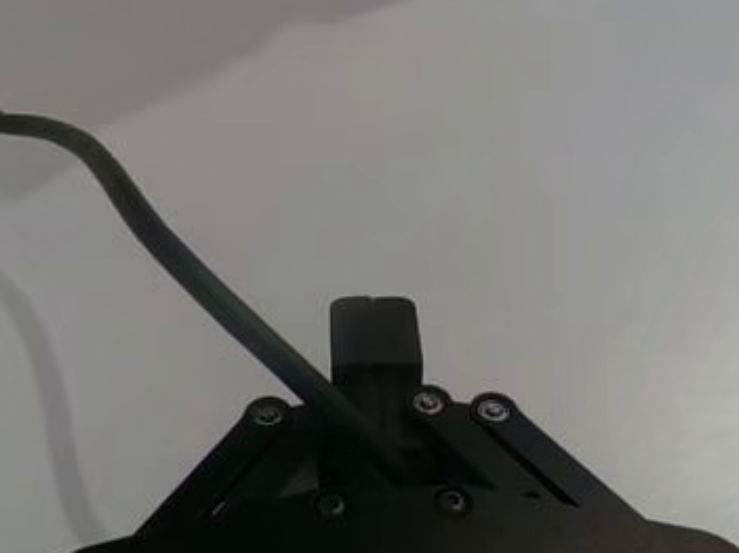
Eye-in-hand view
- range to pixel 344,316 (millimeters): 164
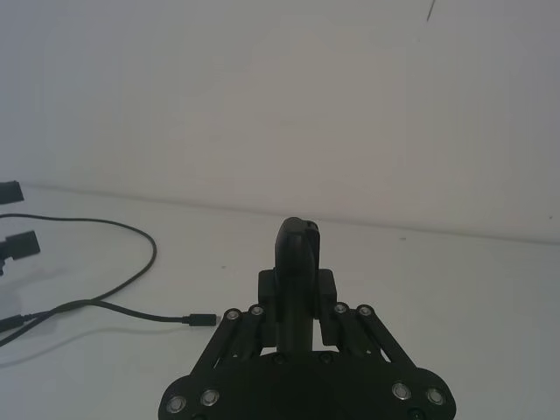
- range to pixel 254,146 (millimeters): 579
